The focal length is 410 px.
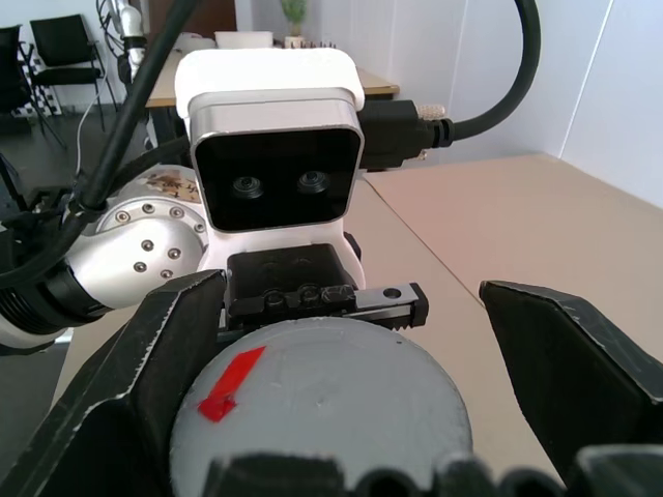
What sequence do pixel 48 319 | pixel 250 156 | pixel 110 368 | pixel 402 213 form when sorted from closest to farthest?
pixel 110 368 < pixel 250 156 < pixel 48 319 < pixel 402 213

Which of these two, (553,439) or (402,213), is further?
(402,213)

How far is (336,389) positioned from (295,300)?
0.047 meters

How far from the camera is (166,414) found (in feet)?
0.215

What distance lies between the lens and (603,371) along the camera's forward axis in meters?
0.062

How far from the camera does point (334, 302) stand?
117mm

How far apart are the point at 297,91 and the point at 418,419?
78 mm

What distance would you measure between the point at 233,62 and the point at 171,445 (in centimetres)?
8.6

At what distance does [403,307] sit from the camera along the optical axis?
0.125m

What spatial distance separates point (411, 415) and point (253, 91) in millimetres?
80

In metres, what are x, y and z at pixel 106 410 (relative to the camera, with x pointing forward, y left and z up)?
(0.056, 0.031, -0.022)

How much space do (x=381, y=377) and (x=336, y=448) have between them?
16 millimetres

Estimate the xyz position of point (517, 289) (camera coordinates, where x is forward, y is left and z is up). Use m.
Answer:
(0.086, -0.040, -0.009)

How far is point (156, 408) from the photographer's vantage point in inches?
2.41

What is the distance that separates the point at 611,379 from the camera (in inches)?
2.40

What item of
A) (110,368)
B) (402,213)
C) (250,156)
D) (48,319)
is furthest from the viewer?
(402,213)

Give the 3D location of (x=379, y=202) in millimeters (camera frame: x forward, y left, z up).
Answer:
(625, -80, 72)

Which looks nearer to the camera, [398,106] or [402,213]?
[398,106]

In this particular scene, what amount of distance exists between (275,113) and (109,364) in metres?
0.065

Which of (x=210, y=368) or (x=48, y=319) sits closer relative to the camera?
(x=210, y=368)

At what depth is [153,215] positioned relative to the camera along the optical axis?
190 mm

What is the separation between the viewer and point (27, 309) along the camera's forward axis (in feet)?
0.635

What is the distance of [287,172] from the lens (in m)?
0.109
